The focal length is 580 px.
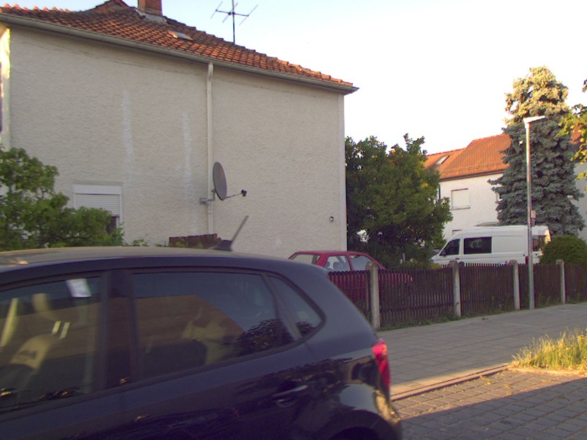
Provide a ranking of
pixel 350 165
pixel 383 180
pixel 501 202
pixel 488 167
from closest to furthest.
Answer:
pixel 383 180 < pixel 350 165 < pixel 501 202 < pixel 488 167

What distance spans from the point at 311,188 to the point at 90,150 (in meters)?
5.75

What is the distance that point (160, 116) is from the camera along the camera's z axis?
1278 cm

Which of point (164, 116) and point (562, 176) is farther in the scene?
point (562, 176)

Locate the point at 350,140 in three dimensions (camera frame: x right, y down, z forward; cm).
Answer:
(186, -249, 1889)

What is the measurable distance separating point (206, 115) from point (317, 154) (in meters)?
3.41

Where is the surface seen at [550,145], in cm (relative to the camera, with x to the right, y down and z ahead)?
(1227, -340, 2731)

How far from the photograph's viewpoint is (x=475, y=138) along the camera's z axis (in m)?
41.6

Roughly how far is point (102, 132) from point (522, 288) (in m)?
10.3

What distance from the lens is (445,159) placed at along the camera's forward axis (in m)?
42.1

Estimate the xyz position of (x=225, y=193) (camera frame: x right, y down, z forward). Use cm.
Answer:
(-157, -59, 1349)

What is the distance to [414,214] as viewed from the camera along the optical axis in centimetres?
1648

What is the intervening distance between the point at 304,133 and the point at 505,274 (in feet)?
19.9

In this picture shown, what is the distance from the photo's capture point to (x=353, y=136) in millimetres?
18897

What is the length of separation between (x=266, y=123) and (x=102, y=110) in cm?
405

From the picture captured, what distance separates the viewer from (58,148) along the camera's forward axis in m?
11.5

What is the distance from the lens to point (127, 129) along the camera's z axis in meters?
12.4

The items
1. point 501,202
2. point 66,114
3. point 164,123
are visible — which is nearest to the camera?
point 66,114

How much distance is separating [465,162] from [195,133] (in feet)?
94.3

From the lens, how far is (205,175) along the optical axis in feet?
43.8

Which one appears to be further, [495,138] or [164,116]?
[495,138]

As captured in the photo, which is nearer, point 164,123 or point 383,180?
point 164,123

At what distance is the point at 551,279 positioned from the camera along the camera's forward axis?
15.0 meters
